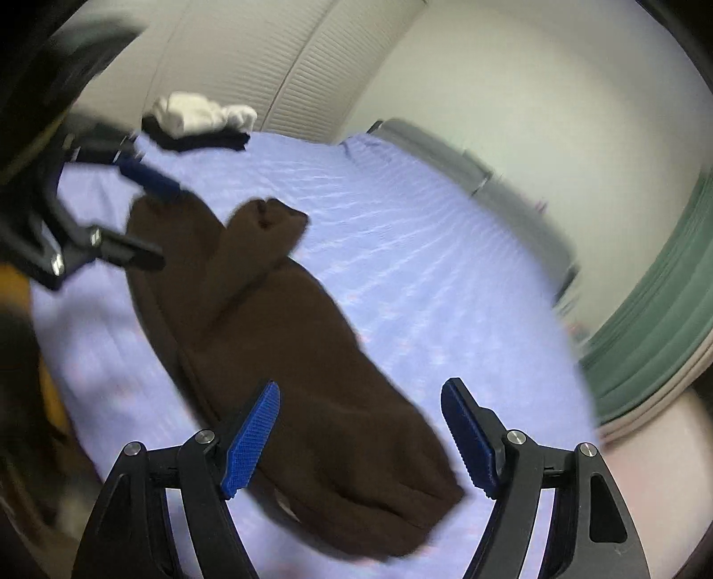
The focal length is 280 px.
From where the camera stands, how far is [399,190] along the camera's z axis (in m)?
1.129

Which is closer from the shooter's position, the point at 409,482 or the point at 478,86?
the point at 409,482

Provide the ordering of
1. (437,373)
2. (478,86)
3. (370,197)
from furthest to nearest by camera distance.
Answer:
(478,86)
(370,197)
(437,373)

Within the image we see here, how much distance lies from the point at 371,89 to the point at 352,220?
217.0cm

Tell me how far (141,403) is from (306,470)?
0.164 m

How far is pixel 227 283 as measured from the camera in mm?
284

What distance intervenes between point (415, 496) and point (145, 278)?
0.362 meters

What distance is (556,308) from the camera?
1860 millimetres

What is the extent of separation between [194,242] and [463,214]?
56.80 inches

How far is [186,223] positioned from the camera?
313 millimetres

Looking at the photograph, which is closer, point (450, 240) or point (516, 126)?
point (450, 240)

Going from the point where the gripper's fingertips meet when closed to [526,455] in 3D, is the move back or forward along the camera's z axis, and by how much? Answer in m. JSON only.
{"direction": "back", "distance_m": 0.070}

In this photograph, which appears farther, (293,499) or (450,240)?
(450,240)

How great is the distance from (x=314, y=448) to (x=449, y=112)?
241.2cm

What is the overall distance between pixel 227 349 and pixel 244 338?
0.071 feet

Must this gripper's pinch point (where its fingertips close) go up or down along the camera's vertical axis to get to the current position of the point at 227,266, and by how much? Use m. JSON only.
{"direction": "up", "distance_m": 0.083}

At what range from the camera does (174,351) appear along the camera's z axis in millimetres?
223

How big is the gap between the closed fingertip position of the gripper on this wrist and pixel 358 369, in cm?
16.5

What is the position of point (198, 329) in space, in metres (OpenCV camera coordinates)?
(-0.160, 0.024, 0.242)

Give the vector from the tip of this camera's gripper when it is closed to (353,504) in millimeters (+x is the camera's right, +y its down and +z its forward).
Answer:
(-5, 130, 57)

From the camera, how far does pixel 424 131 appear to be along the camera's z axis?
5.716 feet

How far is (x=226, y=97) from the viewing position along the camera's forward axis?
1.098 metres

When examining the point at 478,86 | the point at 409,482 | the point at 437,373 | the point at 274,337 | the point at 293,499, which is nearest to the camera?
the point at 293,499

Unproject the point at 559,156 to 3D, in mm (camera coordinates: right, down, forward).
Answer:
(1560, -1163, 1467)

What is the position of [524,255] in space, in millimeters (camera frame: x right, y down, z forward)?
(1041, -314, 1483)

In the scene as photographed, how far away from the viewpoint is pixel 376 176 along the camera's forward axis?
1.149 meters

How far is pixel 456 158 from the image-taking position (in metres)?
1.682
